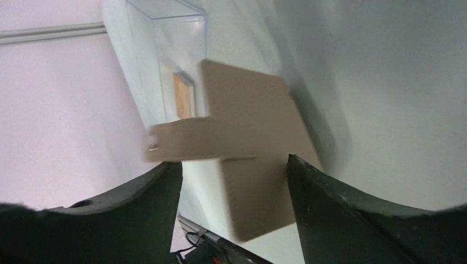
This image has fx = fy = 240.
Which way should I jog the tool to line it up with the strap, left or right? Left for the strap.
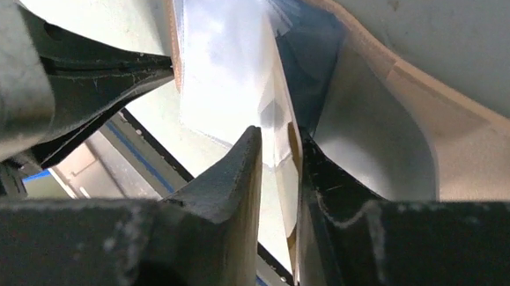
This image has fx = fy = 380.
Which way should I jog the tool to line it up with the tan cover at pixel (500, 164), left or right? Right for the tan cover.
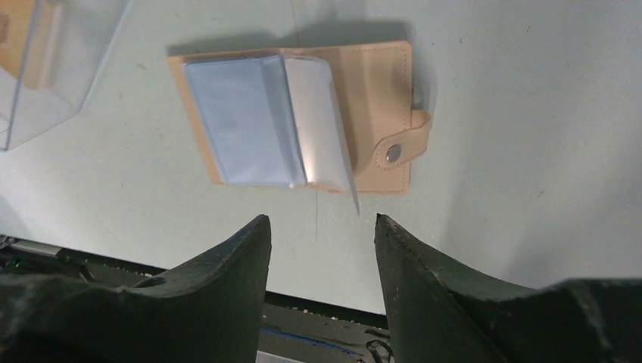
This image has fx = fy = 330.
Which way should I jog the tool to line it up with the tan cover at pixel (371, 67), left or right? Right for the tan cover at pixel (371, 67).
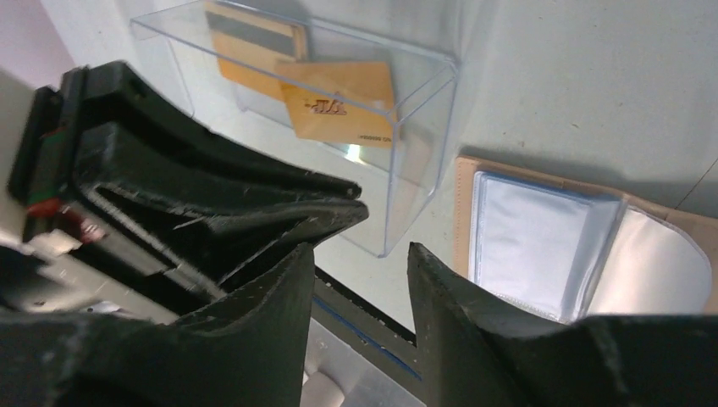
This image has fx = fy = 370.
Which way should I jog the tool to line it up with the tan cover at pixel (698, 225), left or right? Right for the tan cover at pixel (698, 225).
